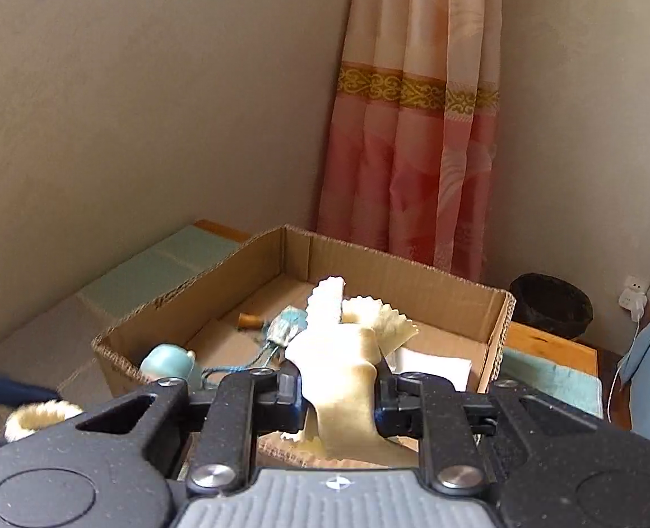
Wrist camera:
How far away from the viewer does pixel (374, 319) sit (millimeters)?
150 millimeters

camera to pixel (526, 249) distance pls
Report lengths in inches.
44.6 inches

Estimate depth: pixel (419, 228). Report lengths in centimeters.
85.8 centimeters

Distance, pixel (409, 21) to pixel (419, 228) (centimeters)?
42.8 centimeters

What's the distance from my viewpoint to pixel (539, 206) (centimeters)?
106.6 centimeters

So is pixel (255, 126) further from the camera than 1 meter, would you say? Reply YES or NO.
NO

